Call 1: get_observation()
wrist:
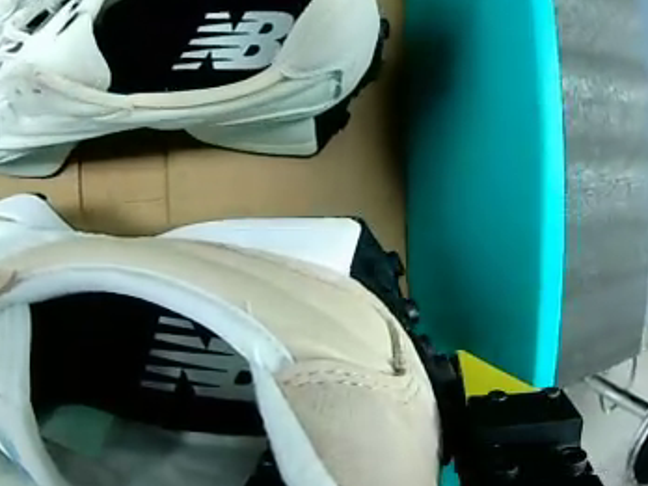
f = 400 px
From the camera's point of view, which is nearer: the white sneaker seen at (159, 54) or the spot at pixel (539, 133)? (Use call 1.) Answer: spot at pixel (539, 133)
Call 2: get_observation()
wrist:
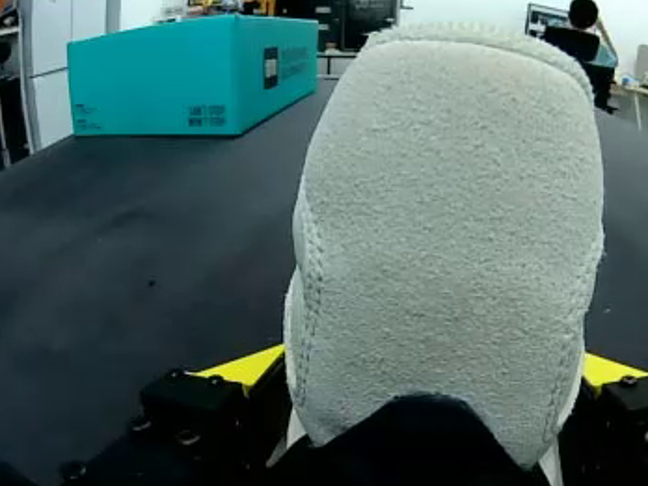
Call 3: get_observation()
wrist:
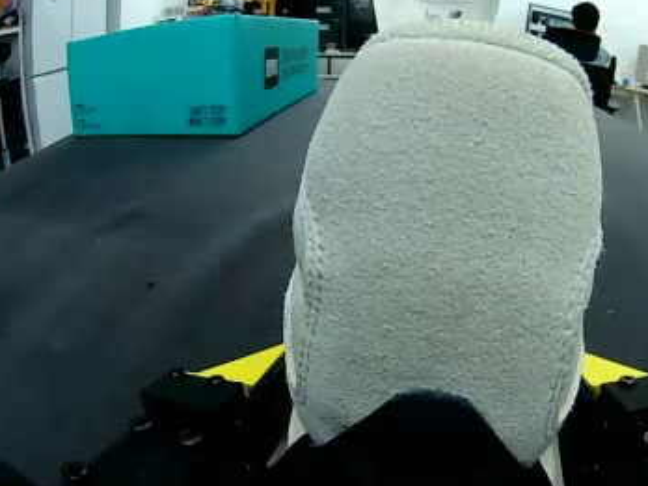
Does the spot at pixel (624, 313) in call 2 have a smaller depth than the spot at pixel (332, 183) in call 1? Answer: Yes.
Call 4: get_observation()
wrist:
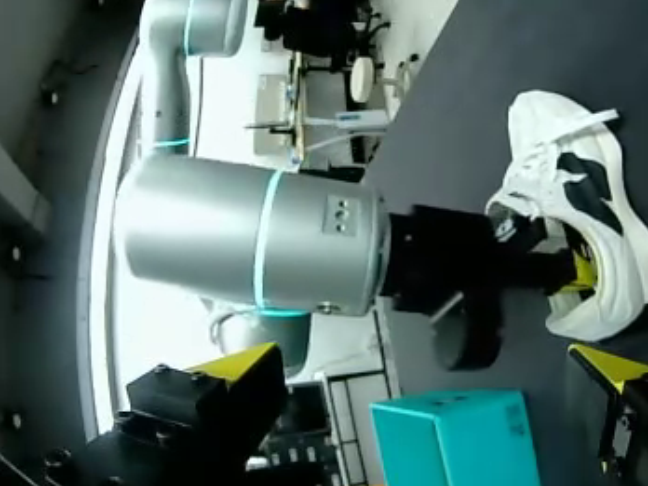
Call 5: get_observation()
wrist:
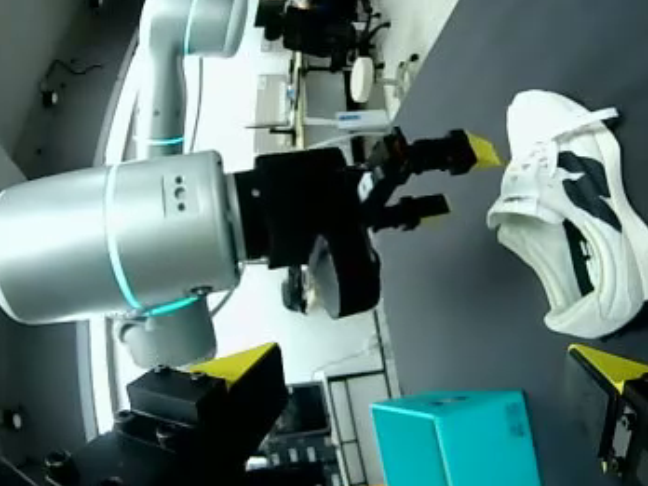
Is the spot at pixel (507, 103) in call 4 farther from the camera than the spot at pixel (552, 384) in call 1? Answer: Yes.
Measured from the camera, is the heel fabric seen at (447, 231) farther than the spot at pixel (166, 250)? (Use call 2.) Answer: No.
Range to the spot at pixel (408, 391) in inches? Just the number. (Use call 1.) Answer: 3.0
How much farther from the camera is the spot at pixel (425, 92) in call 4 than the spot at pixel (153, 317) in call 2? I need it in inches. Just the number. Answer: 22.5
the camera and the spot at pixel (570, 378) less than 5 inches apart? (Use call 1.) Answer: No.
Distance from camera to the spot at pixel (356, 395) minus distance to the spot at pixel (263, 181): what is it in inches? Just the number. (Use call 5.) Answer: 115.8
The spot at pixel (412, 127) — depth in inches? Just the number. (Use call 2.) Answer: 2.4
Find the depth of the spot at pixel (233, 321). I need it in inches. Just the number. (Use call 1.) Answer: 3.1
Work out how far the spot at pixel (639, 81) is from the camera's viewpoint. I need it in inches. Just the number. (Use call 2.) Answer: 85.5
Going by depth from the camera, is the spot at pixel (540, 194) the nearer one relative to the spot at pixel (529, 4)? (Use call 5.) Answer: Yes.
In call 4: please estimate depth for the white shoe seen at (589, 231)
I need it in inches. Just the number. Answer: 10.6
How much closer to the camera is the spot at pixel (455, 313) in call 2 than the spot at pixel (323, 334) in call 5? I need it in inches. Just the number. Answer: 128.8
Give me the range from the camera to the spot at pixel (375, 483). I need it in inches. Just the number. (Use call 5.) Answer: 115.5
